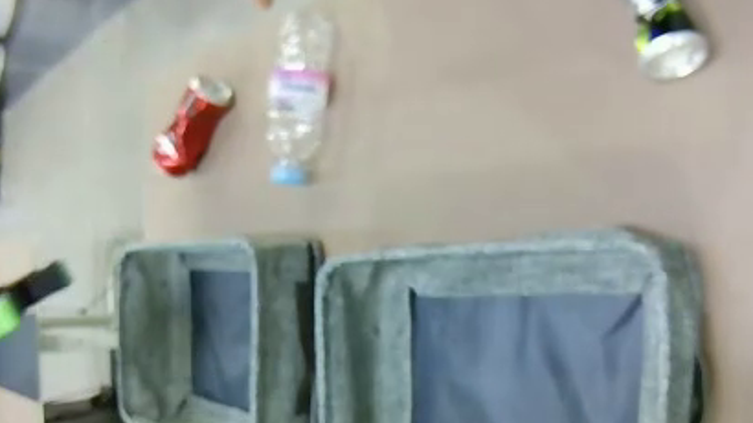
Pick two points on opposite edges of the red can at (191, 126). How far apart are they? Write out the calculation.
Physical span ≈ 12.9 cm
Opposite edges: (165, 171), (219, 81)
Apparent span = √((219 − 165)² + (171 − 81)²) = 105 px
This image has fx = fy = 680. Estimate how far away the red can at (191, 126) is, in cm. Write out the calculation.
Depth = focal length × physical span ÷ apparent span = 680 × 12.9 ÷ 105 = 83.5 cm
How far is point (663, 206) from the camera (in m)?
0.41
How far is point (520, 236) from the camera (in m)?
0.50
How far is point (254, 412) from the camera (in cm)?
61.0
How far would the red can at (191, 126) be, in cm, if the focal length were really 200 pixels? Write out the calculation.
Depth = focal length × physical span ÷ apparent span = 200 × 12.9 ÷ 105 = 24.6 cm
